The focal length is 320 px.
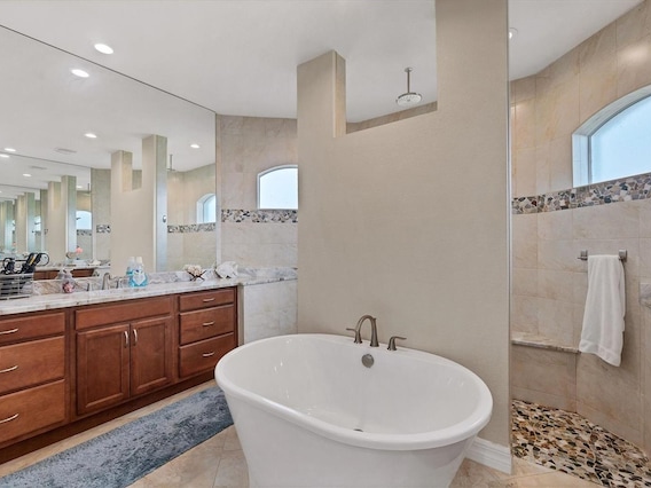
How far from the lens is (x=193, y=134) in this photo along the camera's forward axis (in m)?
3.30

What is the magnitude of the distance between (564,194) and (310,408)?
2.44 m

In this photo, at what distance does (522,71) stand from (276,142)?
2.42 metres

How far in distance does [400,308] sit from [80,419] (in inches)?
85.8

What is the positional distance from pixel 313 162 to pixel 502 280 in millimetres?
1541

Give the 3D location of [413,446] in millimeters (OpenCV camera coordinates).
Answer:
(289, 666, 1062)

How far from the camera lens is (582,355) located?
228cm

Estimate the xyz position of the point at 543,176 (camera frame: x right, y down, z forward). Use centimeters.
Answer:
(179, -55, 264)

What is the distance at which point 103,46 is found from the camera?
7.51ft

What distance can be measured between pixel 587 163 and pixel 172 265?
3.64 metres

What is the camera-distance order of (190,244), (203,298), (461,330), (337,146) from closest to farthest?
(461,330) < (337,146) < (203,298) < (190,244)

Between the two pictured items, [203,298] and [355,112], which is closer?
[203,298]

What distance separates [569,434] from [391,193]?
1902 millimetres

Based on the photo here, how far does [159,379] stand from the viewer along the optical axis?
2.47m

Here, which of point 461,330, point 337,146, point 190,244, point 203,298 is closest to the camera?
point 461,330

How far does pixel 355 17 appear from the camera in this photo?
2.08 m

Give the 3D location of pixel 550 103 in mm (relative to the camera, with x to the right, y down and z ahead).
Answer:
(1821, -1136, 2607)

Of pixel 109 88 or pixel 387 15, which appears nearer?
pixel 387 15

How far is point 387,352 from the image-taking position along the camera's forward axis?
190 centimetres

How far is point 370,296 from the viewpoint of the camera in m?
2.22

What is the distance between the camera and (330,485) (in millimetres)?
1188

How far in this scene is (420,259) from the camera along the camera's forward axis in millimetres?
2018
